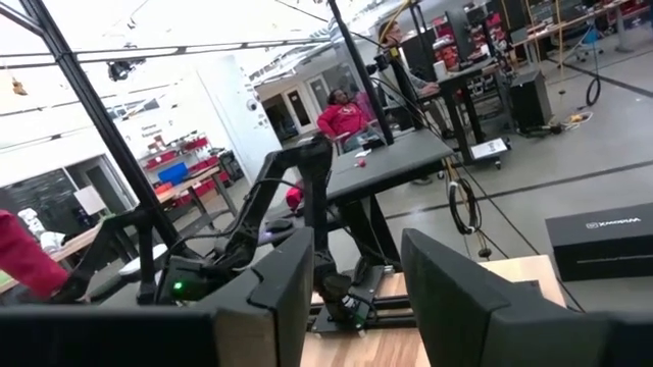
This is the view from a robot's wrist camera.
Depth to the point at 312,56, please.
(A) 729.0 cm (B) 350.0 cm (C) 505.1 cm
(C) 505.1 cm
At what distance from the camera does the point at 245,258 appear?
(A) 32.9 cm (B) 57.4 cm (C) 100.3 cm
(B) 57.4 cm
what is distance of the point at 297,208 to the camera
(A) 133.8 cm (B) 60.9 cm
(A) 133.8 cm
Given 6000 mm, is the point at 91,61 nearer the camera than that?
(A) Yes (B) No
(A) Yes
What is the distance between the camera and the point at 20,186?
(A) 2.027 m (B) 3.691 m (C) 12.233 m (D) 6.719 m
(B) 3.691 m
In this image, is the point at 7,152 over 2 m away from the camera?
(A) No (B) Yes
(B) Yes
